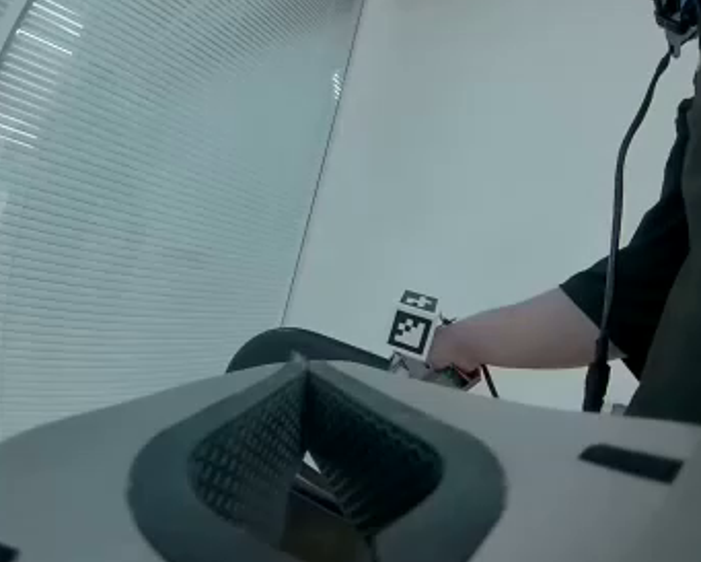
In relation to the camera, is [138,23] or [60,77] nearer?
[60,77]

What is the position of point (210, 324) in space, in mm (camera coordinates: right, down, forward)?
(-474, 163, 1014)

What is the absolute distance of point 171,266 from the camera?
83.7 centimetres

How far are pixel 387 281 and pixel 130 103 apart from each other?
3.418 feet

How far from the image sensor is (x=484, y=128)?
3.574 ft

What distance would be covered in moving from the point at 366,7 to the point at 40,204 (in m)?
1.61

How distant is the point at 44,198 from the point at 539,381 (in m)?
1.53

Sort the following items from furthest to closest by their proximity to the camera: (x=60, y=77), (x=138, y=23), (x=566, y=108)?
(x=566, y=108)
(x=138, y=23)
(x=60, y=77)

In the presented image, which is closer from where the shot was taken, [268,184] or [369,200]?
[268,184]

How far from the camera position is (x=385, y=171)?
1.23 m

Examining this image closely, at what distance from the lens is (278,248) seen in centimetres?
118.1

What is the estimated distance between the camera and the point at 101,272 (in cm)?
66.9

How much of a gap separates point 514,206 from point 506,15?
35.89 inches

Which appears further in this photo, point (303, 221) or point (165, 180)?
point (303, 221)

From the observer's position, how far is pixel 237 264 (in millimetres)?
1040

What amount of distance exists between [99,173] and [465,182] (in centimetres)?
119.6

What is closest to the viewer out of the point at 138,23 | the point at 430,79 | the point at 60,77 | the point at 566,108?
the point at 60,77

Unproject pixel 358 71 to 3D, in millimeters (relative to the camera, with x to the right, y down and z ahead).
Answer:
(65, -969, 1241)

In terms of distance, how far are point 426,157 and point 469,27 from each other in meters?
0.69

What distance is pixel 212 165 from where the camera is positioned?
2.780ft

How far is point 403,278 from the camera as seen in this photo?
1.19 meters

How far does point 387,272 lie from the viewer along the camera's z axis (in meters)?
1.22

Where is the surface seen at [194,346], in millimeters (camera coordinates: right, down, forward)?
(-516, 240, 979)
